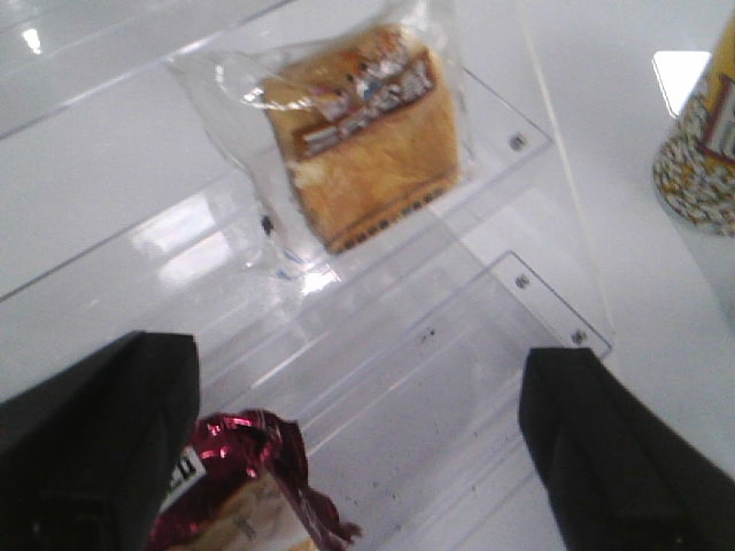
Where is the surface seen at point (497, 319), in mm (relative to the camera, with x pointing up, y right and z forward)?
(-44, 82, 359)

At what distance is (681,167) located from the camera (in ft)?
1.237

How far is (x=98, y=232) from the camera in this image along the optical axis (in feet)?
1.270

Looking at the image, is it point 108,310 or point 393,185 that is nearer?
point 393,185

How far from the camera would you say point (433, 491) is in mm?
305

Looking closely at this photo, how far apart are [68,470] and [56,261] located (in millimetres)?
348

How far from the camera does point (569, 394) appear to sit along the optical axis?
0.092 meters

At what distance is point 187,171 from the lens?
41.5cm

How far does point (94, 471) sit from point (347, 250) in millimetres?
181

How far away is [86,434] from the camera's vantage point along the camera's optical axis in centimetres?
7.9

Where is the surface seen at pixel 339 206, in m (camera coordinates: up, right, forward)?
(0.018, -0.012, 0.235)

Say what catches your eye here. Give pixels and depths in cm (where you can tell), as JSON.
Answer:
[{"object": "clear acrylic stand", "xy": [540, 287]}, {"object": "bread", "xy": [368, 138], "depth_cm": 22.0}, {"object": "maroon snack packet", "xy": [247, 482], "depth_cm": 19.0}, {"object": "patterned cup", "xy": [701, 149], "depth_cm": 35.4}]

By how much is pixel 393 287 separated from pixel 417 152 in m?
0.144

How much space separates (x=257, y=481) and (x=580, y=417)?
5.38 inches

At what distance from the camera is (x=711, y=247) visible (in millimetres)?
388

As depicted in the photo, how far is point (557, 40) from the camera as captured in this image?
1.635ft

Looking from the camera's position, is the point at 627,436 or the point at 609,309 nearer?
the point at 627,436

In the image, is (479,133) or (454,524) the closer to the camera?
(454,524)
